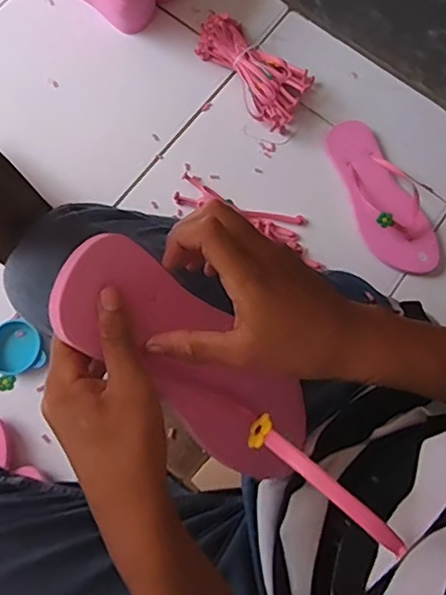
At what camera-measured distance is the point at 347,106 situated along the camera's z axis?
815 mm

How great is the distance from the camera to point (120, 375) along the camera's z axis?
0.343m

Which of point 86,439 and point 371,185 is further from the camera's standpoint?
point 371,185

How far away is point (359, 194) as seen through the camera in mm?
773

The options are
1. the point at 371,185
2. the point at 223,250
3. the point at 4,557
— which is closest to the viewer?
the point at 223,250

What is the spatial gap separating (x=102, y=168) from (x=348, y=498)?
23.66 inches

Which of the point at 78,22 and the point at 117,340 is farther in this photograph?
the point at 78,22

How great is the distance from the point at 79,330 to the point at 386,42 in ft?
2.171

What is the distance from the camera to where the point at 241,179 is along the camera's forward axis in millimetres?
810

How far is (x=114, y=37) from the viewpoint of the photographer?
853mm

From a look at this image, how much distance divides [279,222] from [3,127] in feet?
1.446

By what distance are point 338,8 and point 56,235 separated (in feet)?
1.900

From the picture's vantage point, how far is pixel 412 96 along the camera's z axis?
814 mm

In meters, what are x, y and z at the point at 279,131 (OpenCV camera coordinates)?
(0.087, -0.256, 0.809)

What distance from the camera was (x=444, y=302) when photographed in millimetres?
774

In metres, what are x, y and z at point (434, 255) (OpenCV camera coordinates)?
(0.295, -0.064, 0.767)

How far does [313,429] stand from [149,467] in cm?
17.4

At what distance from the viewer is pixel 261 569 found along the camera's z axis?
0.479 metres

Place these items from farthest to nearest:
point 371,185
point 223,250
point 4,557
point 371,185, point 4,557, point 223,250

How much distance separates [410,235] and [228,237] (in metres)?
0.500

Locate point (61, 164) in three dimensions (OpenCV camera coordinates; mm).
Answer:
(-239, -199, 796)

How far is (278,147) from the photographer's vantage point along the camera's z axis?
0.811 meters
